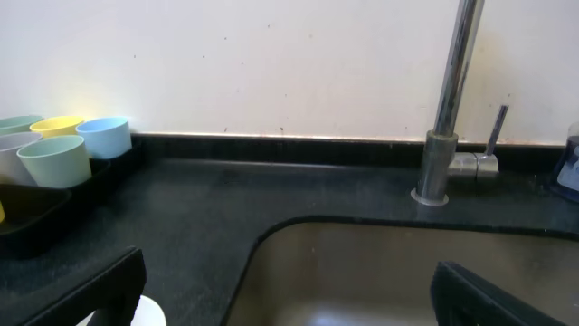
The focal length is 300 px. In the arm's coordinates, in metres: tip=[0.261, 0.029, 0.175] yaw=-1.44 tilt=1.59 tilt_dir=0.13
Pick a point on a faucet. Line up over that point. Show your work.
Faucet: at (449, 108)
Where the gripper would land: below the picture
Gap right in the picture ≈ 0.191 m
Gap up in the picture ≈ 0.284 m
Picture right, in the arm's axes = (cos(yaw), sin(yaw)) = (cos(-1.44), sin(-1.44)) = (0.130, -0.991)
Picture up, in the arm's axes = (-sin(yaw), cos(yaw)) = (0.991, 0.130)
Move = gap right · picture right + gap up · picture up = 0.191 · (0.130, -0.991) + 0.284 · (0.991, 0.130) = (0.306, -0.152) m
Goal = tip + move = (0.261, 0.029) + (0.306, -0.152) = (0.567, -0.123) m
Length of the move = √(0.306² + (-0.152)²) = 0.342 m
Lined up before the move (within 0.02 m)? 0.342 ≥ 0.02, so no
